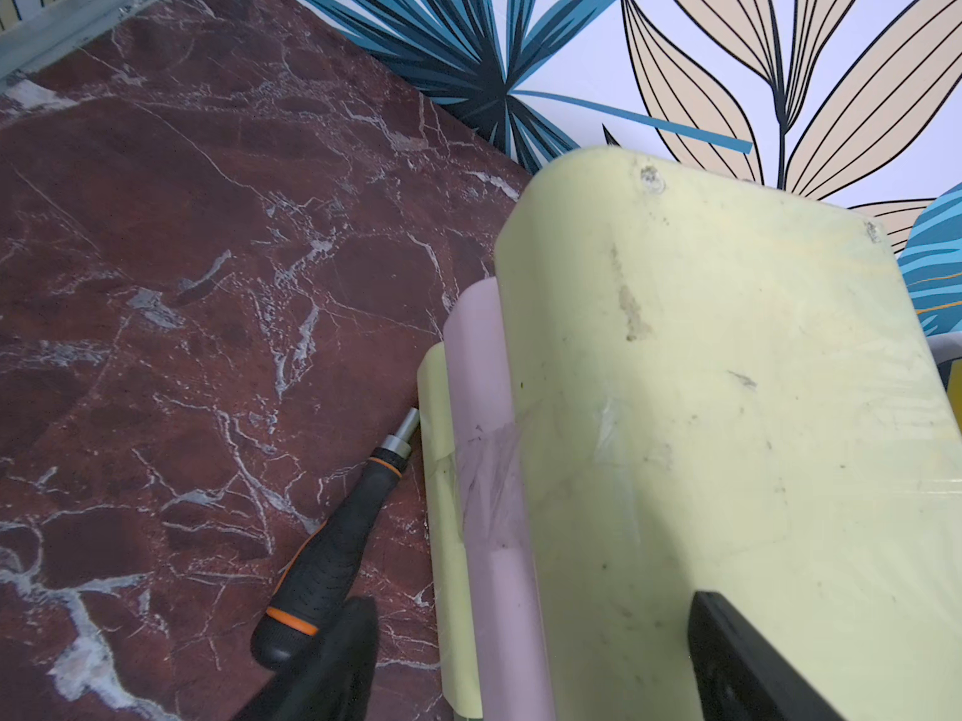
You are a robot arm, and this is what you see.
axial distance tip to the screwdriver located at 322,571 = 100 mm
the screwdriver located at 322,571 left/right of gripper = left
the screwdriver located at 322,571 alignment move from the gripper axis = 116 mm to the left / 109 mm down
